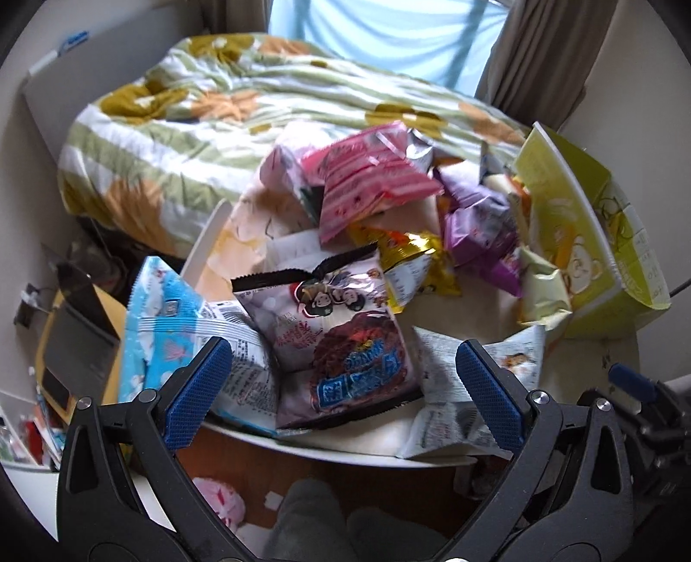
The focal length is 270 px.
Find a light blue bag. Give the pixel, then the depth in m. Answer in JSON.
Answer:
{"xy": [163, 328], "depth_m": 0.133}

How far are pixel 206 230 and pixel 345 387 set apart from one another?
177mm

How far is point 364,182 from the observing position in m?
0.216

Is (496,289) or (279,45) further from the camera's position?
(279,45)

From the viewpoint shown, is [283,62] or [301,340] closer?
[301,340]

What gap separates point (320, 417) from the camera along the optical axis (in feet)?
0.523

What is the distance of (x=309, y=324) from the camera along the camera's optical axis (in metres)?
0.162

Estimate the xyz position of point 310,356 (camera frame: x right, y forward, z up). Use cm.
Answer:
(-2.4, 16.6, -6.0)

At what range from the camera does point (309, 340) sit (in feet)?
0.531

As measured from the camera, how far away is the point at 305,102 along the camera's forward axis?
761 millimetres

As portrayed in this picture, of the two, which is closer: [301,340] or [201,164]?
[301,340]

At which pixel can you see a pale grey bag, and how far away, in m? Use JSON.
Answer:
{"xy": [441, 376], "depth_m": 0.171}

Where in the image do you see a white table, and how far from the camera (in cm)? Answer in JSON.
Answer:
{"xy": [379, 445], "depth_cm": 17.7}

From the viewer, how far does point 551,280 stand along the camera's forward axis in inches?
8.21

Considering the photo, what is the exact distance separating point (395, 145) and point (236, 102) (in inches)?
31.45

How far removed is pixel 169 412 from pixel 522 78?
5.501ft

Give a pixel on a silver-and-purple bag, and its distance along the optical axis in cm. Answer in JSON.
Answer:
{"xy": [346, 328], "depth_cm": 16.2}

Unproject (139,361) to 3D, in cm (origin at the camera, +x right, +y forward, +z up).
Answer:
(-12.8, 12.0, -6.0)

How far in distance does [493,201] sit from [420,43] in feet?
4.796

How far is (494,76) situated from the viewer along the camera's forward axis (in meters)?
0.979

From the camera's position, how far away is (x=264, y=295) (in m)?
0.169
